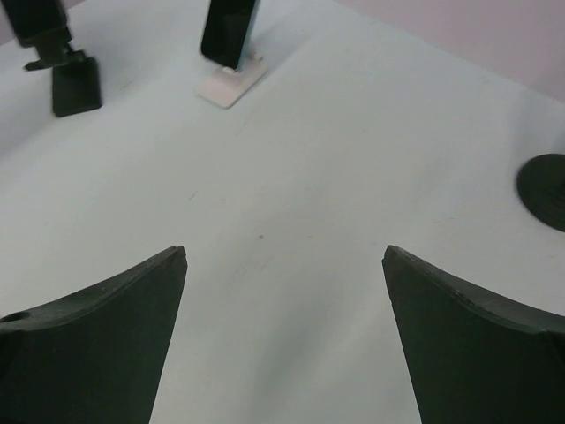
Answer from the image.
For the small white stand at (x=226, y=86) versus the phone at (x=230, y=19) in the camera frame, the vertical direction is down.
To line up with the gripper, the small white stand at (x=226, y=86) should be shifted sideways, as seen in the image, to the right.
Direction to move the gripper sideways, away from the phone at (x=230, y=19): right.
